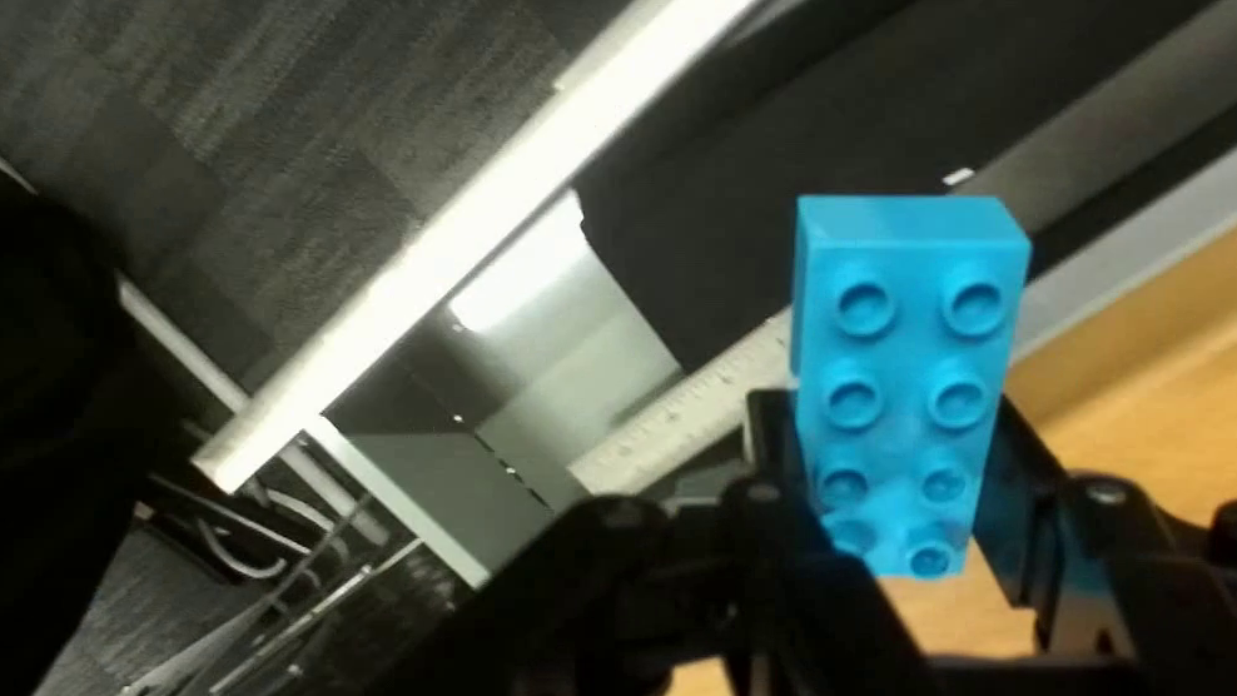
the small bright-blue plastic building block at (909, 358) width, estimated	3.4 cm
